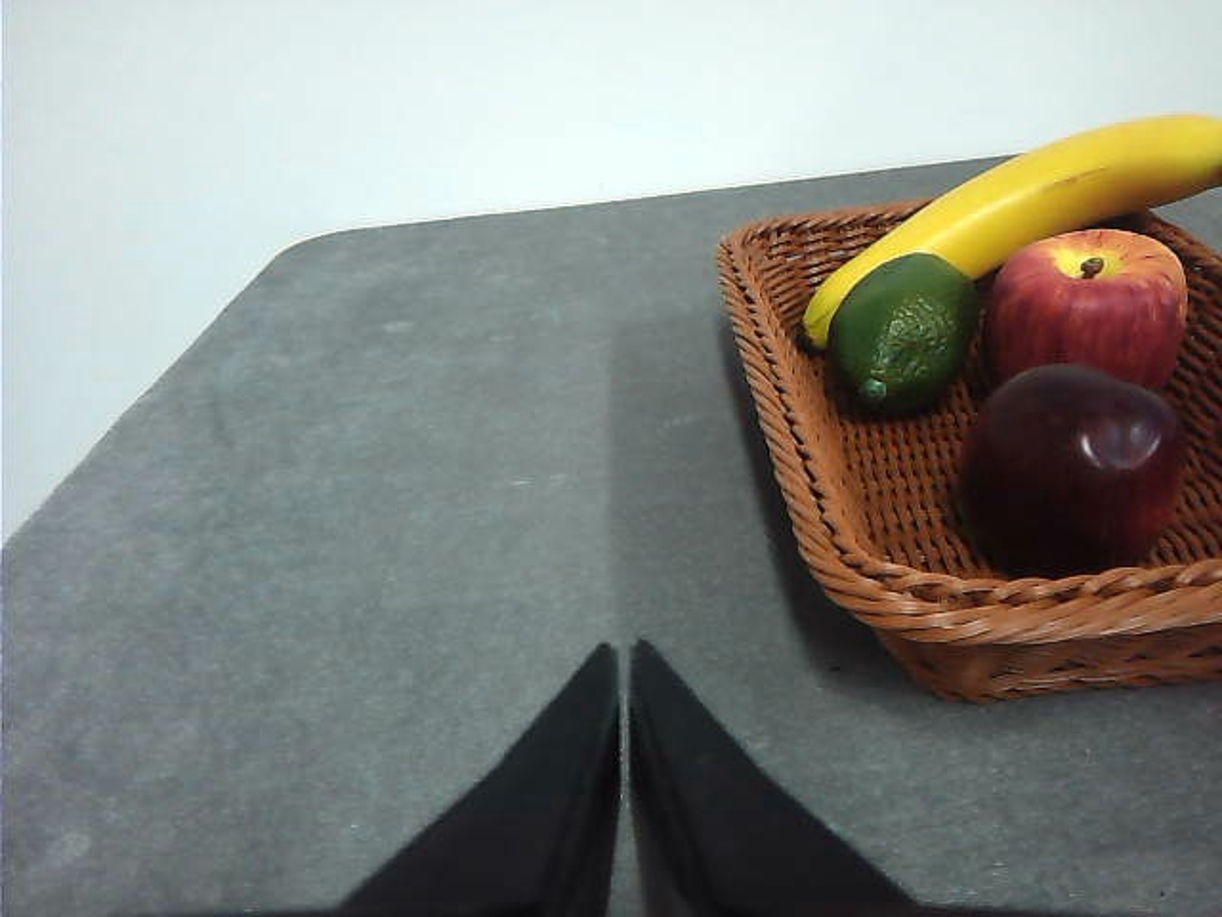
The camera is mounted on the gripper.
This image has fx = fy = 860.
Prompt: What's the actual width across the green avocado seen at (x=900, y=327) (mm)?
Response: 53

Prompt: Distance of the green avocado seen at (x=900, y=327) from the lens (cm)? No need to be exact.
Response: 34

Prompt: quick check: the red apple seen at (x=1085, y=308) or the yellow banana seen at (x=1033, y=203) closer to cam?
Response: red apple

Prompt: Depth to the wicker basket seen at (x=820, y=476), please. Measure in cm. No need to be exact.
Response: 25

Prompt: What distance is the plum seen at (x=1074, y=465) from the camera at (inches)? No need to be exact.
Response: 10

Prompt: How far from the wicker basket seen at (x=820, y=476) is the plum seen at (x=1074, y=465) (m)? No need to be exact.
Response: 0.07

